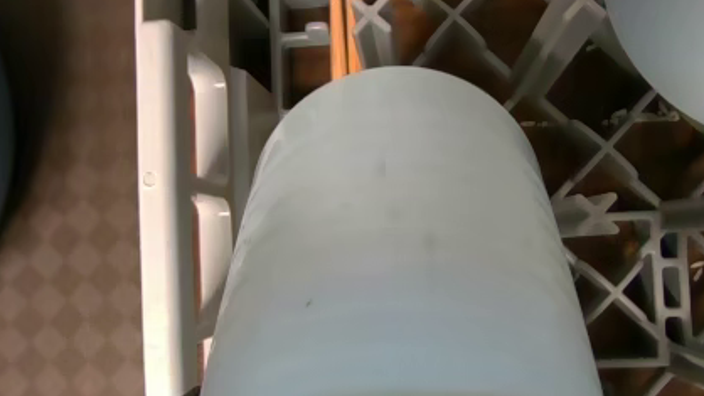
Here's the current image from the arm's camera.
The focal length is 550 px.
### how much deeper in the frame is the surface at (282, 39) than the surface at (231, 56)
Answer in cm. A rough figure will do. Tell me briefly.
Something like 4 cm.

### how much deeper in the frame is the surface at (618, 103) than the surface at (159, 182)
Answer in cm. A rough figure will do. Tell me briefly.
Something like 8 cm.

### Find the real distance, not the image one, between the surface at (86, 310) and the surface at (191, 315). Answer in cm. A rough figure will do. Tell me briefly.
Best guess: 12 cm.

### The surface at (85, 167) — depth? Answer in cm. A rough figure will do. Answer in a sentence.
That's 24 cm.

